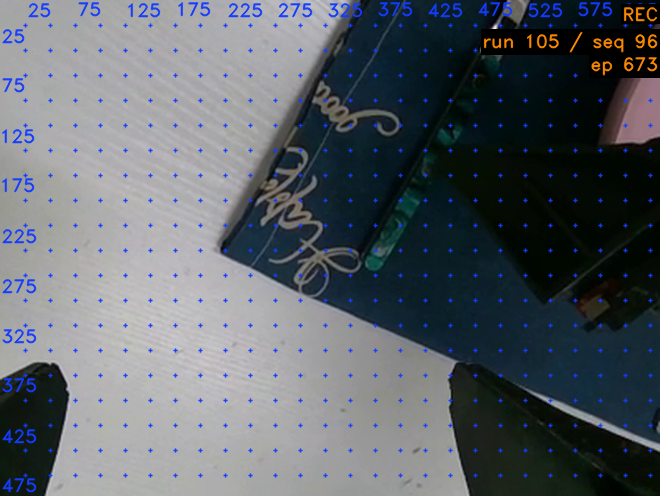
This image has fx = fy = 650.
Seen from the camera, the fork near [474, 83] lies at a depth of 318 mm.
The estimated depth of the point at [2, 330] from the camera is 279 mm.
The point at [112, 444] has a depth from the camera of 325 mm.
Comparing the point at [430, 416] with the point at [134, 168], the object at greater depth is the point at [430, 416].
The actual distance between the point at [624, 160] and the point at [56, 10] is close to 217 mm.
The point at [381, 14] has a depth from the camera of 289 mm.
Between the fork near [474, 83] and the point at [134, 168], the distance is 164 mm.
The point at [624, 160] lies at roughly 244 mm from the camera.
